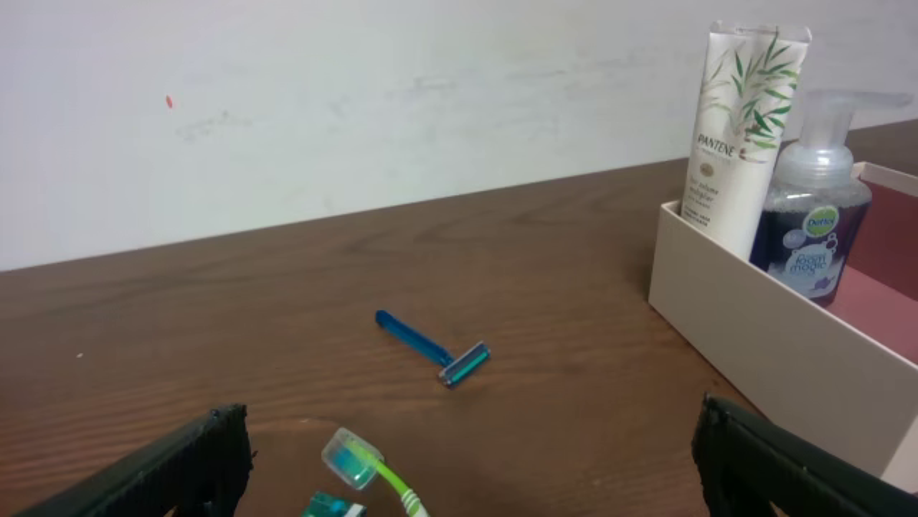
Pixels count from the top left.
1. In this image, how far are the gripper's fingertips from the blue razor at 461,366?
24.6 cm
2. For a straight-on approach to the white shampoo tube at 756,55, what lateral and vertical repositioning does the gripper need first?
16.6 cm to the right and 6.1 cm up
3. How far should the end effector advance along its axis to be level with the white shampoo tube at 756,55?
21.4 cm
